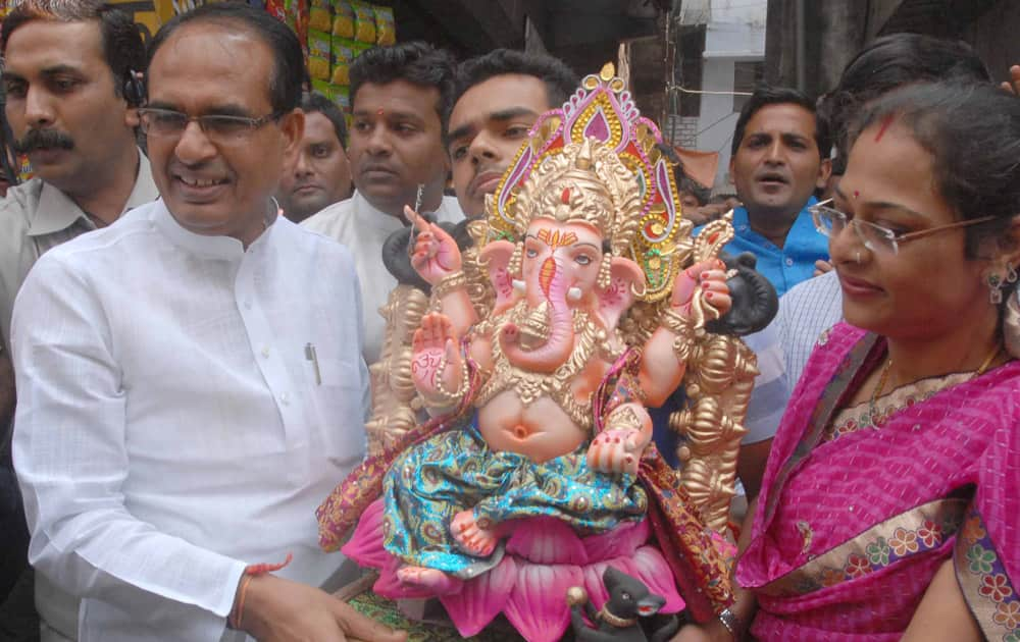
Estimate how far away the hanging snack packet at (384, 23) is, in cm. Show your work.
Opposite edges: (382, 6), (386, 45)
Physical span ≈ 26.3 cm
Span in pixels = √((386 - 382)² + (45 - 6)²) = 39 px
Focal length ≈ 900 px
Distance = focal length · physical span / span in pixels = 900 · 26.3 / 39 = 606.9 cm
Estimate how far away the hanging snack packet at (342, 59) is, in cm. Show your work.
Opposite edges: (344, 40), (340, 86)
Physical span ≈ 29.7 cm
Span in pixels = √((344 - 340)² + (86 - 40)²) = 46 px
Distance = focal length · physical span / span in pixels = 900 · 29.7 / 46 = 581.1 cm
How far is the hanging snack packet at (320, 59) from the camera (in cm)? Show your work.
Opposite edges: (319, 33), (319, 80)
Physical span ≈ 29.6 cm
Span in pixels = 80 - 33 = 47 px
Distance = focal length · physical span / span in pixels = 900 · 29.6 / 47 = 566.8 cm
